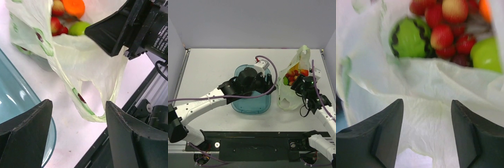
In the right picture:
<question>What depth does the camera see the green apple @ (x=487, y=54) at? Reply in plain English.</question>
<answer>Roughly 208 millimeters.</answer>
<question>How wide do my fingers need to spread to hold the green apple @ (x=487, y=54)? Reply in plain English.</question>
<answer>Approximately 39 millimeters.</answer>
